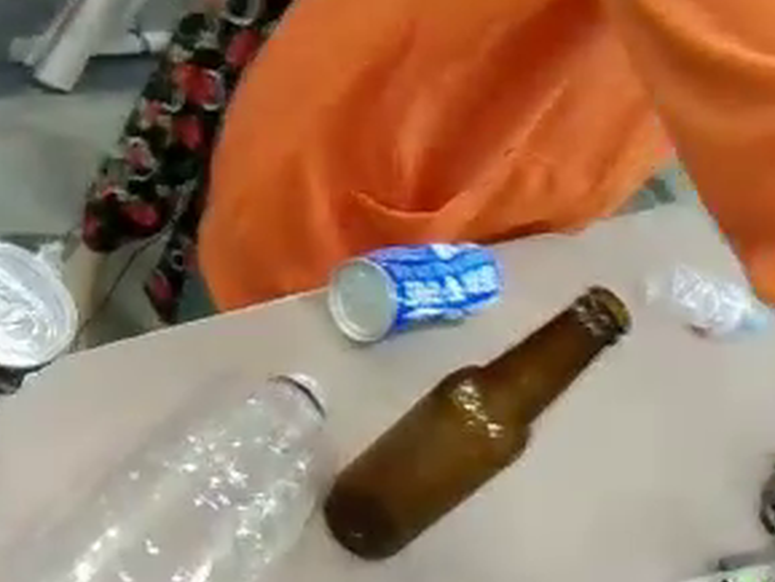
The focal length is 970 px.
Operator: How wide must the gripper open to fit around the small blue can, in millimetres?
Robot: Around 49 mm
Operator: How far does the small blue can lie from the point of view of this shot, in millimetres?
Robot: Around 584 mm
